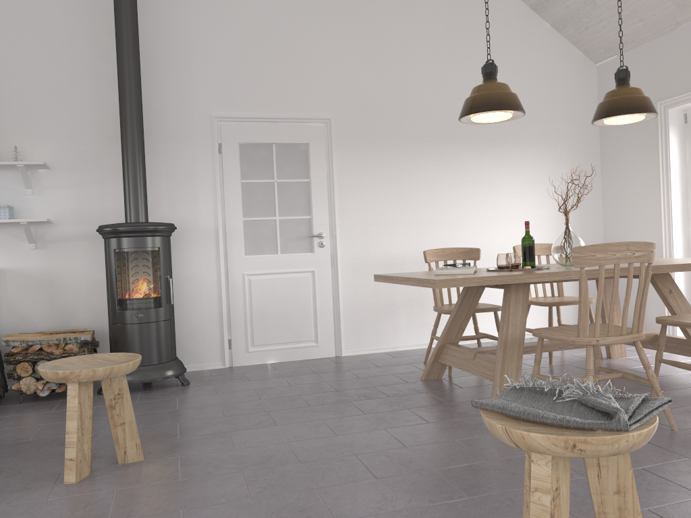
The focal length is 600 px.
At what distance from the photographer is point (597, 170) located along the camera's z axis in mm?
5932

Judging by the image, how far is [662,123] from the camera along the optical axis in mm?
5192

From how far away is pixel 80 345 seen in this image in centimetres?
414

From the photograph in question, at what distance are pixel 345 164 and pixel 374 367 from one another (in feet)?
5.82

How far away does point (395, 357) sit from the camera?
16.5 feet

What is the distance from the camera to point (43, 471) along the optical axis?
266 cm

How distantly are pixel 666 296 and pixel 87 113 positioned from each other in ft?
14.2

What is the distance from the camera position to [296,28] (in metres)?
5.09

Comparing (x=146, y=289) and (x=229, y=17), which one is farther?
(x=229, y=17)

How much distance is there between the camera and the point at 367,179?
527 centimetres

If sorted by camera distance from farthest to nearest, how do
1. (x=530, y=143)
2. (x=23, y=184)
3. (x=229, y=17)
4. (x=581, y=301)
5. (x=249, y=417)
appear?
(x=530, y=143), (x=229, y=17), (x=23, y=184), (x=249, y=417), (x=581, y=301)

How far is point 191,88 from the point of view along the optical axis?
4.85 meters

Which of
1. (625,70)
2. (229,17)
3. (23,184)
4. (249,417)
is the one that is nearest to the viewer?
(249,417)

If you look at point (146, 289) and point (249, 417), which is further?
point (146, 289)

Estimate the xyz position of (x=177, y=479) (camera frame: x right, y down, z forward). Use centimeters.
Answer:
(-70, 92, 250)

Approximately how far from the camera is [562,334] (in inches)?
117

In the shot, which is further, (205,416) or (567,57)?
(567,57)

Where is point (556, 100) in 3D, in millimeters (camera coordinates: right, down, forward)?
(2043, -1533, 5798)

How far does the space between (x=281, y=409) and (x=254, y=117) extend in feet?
8.39

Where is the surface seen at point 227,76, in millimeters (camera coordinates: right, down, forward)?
(-970, -1504, 4931)

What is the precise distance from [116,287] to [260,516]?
8.39ft

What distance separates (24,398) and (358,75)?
12.0 feet

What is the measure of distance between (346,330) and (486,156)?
2089 millimetres
